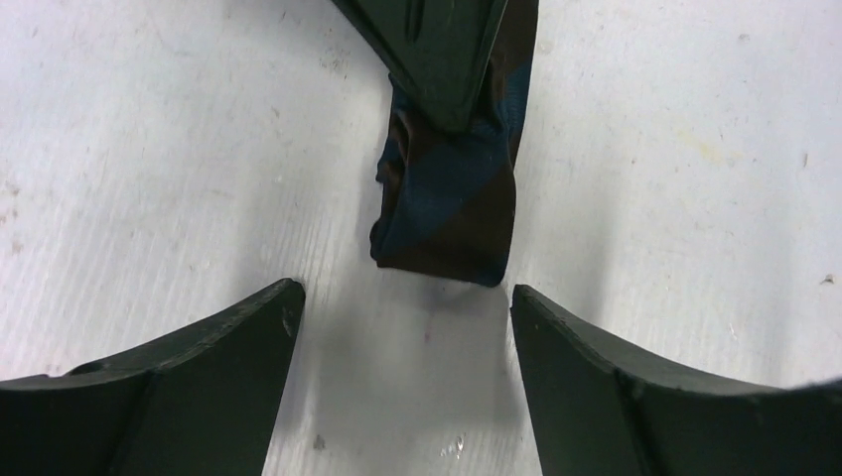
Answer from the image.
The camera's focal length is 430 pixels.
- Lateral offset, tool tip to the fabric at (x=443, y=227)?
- Right: 1.2 centimeters.
